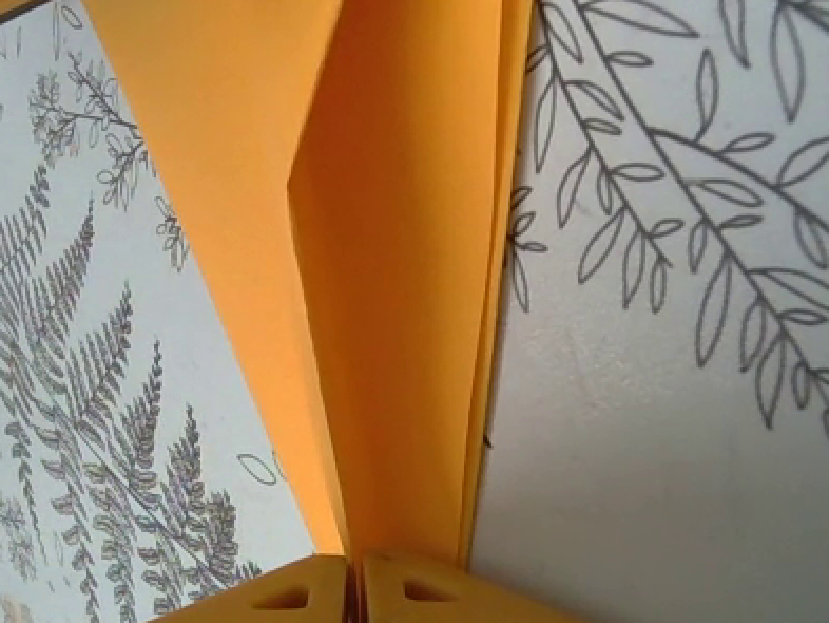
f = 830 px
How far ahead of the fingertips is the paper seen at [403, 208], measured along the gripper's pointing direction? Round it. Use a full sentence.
For the fingertips to be even with the paper seen at [403, 208], the arm must advance 1 cm.

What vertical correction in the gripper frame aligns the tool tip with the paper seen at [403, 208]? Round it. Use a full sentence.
The up/down move of the end effector in its own frame that lines it up with the paper seen at [403, 208] is 4 cm up.

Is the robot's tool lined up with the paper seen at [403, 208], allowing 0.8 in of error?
No.

